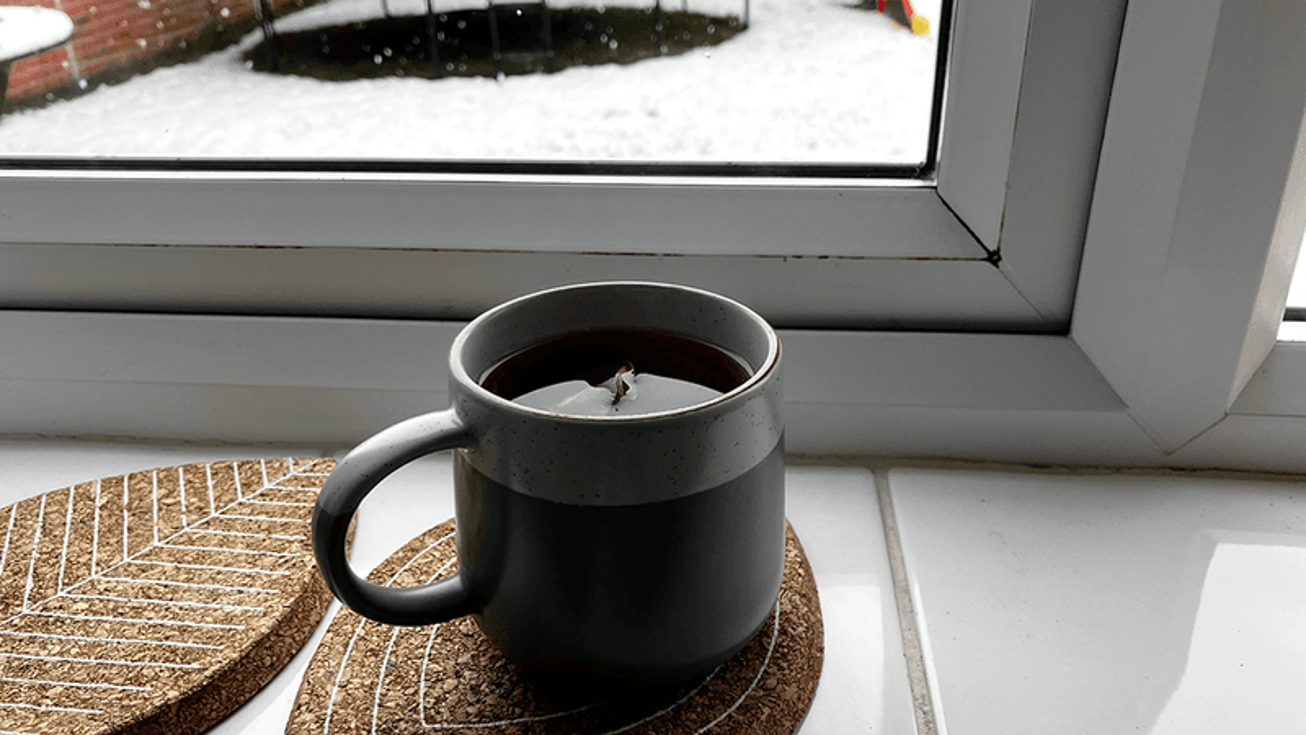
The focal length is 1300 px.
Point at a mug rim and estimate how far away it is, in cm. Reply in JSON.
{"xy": [613, 418], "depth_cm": 32.8}
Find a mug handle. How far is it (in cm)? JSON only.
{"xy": [351, 497], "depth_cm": 33.8}
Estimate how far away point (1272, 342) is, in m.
0.48
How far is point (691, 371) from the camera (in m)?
0.38
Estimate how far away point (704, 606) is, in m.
0.35
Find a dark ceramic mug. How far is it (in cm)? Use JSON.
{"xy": [593, 498], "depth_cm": 33.2}
